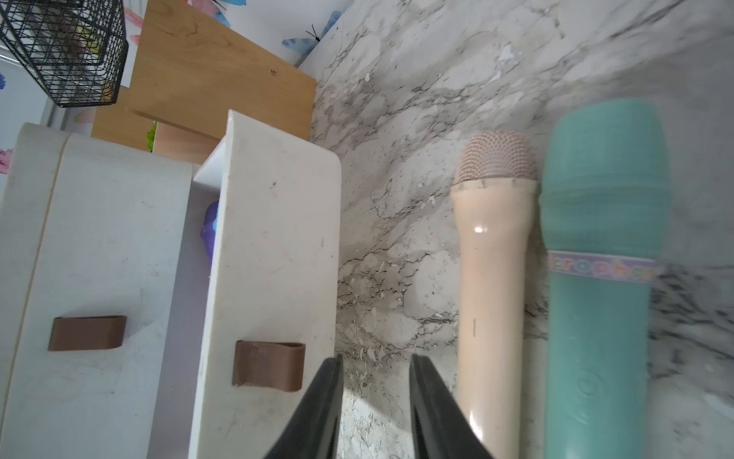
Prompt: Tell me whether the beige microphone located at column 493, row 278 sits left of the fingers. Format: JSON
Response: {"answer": false}

